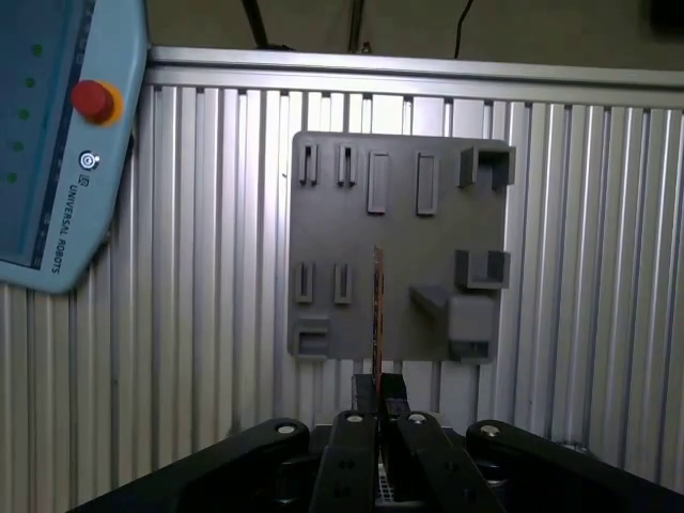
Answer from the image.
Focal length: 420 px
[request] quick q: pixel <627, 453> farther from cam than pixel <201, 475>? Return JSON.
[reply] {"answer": true}
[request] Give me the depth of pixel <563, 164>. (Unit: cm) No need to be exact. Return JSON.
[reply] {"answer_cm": 41}
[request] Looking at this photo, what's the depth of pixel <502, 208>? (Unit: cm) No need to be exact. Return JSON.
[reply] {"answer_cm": 41}
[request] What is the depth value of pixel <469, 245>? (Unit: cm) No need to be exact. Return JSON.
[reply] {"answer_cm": 41}
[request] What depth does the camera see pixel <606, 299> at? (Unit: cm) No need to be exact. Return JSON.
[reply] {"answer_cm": 42}
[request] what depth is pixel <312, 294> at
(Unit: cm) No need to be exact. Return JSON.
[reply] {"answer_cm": 41}
